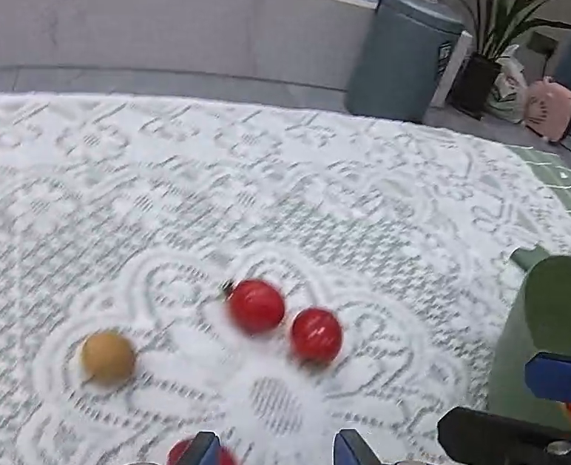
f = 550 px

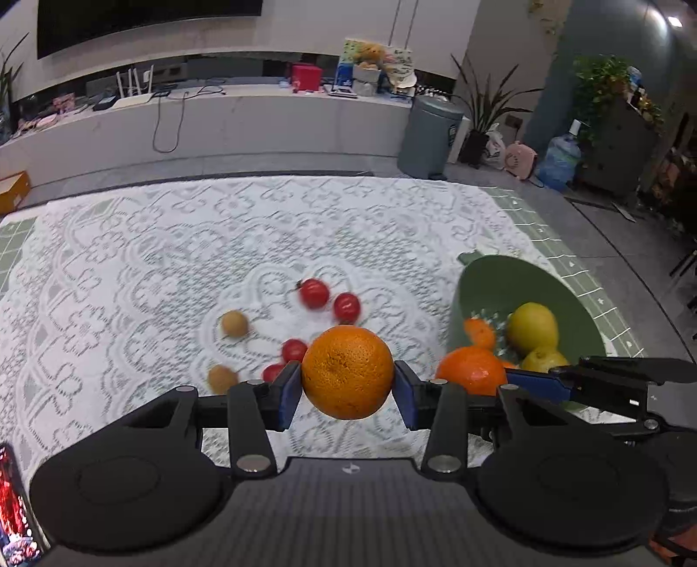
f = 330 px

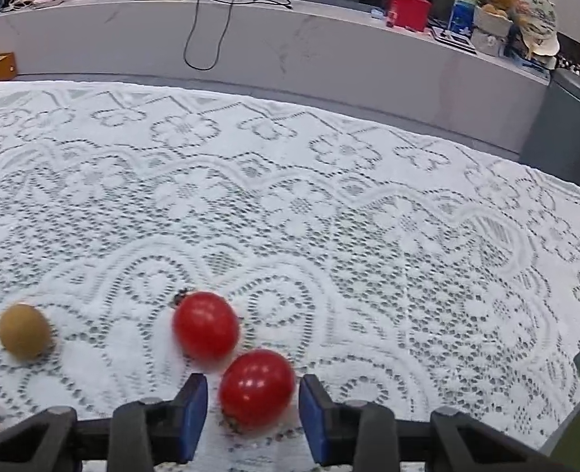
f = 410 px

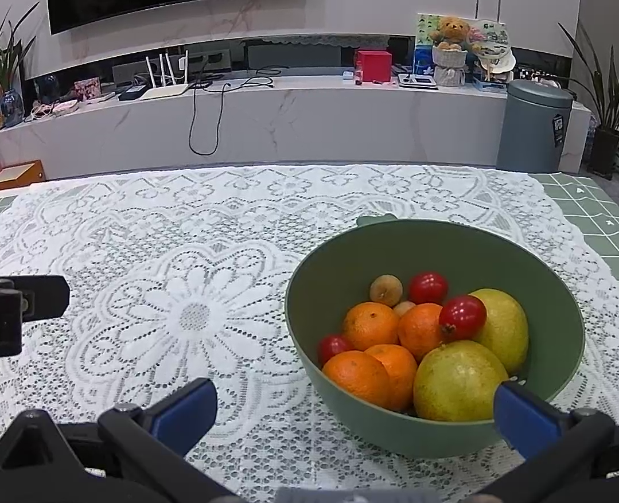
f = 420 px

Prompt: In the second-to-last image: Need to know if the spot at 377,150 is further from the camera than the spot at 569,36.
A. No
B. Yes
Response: A. No

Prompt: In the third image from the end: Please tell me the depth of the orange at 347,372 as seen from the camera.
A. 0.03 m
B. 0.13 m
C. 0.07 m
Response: B. 0.13 m

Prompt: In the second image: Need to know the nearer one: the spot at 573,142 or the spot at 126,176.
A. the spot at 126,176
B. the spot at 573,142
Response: A. the spot at 126,176

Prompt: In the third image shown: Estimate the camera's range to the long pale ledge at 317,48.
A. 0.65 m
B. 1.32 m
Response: B. 1.32 m

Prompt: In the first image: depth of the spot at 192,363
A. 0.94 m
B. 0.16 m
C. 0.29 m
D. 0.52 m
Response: C. 0.29 m

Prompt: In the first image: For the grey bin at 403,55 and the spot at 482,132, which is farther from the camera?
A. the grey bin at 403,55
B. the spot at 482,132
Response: B. the spot at 482,132

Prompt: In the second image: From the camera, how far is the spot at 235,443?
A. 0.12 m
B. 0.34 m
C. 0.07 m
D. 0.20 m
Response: C. 0.07 m

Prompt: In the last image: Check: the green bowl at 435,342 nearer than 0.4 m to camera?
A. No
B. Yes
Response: B. Yes

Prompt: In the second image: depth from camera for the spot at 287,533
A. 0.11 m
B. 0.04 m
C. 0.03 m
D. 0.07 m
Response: B. 0.04 m

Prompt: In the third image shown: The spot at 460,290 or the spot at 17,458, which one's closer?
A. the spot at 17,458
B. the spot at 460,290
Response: A. the spot at 17,458

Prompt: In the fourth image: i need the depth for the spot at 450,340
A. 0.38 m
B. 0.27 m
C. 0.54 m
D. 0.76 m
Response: B. 0.27 m

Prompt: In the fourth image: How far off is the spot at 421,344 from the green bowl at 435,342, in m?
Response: 0.01 m

